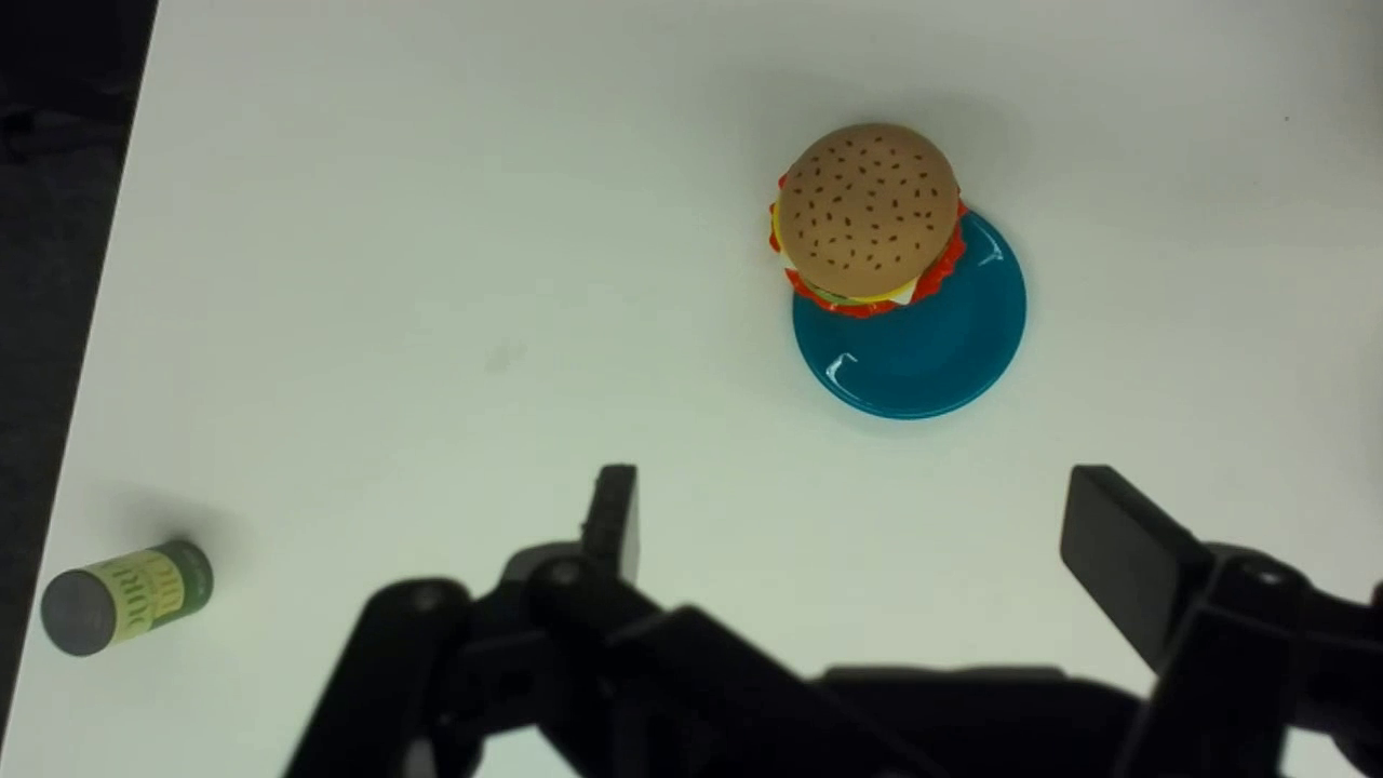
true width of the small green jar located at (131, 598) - 4.2 centimetres
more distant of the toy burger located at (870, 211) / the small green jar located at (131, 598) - the small green jar
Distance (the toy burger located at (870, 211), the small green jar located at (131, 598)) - 40.3 centimetres
